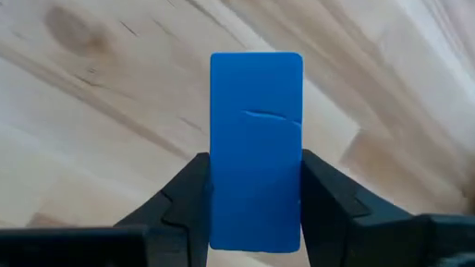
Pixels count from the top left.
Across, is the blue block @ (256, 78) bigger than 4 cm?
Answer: No.
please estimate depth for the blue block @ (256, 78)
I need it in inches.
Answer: 3.6 in.
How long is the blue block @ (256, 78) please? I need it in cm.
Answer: 6.0 cm.
